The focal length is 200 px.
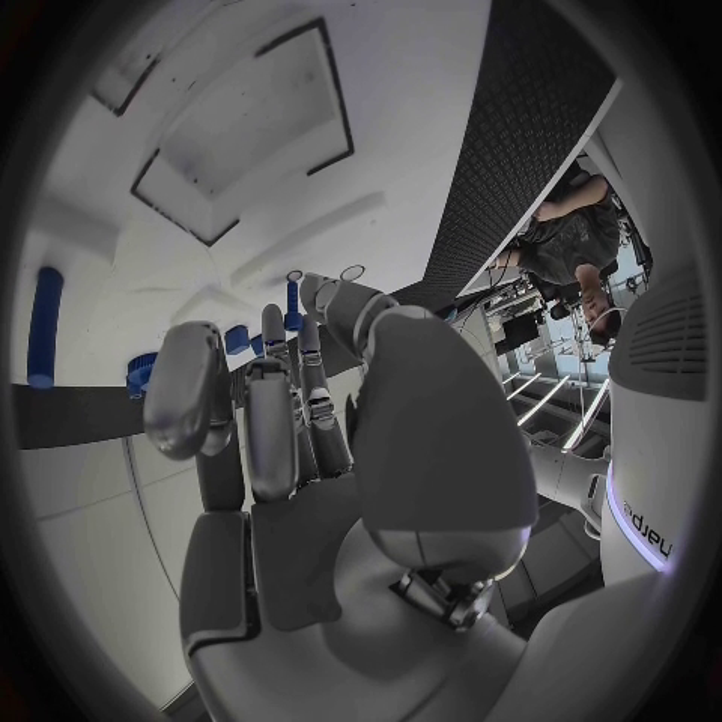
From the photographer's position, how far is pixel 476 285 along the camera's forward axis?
0.485 m

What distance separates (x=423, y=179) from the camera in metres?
0.102

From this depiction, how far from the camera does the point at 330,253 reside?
135 millimetres

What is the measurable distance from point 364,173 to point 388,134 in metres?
0.021

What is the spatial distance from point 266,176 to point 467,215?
0.567 feet

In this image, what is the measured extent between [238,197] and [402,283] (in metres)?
0.212

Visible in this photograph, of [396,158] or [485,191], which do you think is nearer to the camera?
[396,158]

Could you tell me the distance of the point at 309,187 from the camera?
82 mm

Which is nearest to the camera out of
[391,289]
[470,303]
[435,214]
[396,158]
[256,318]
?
[396,158]

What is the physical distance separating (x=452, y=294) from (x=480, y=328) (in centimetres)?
108.8

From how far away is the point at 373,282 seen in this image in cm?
20.5

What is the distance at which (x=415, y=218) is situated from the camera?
0.135 metres

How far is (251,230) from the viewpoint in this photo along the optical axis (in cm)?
9.2

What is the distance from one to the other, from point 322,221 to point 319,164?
0.045m

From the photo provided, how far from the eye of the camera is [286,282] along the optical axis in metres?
0.145

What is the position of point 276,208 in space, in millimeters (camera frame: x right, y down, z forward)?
(-40, -60, 85)

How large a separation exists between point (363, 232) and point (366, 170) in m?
0.044

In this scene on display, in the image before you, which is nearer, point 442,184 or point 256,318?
point 442,184

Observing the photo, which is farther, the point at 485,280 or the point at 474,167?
the point at 485,280

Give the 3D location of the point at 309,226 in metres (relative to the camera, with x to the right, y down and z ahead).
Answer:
(-0.028, -0.061, 0.106)

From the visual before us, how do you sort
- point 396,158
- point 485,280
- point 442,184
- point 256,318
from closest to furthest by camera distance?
point 396,158 → point 442,184 → point 256,318 → point 485,280

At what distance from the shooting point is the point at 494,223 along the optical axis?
177 mm

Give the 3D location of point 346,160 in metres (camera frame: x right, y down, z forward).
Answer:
(-0.005, -0.074, 0.076)
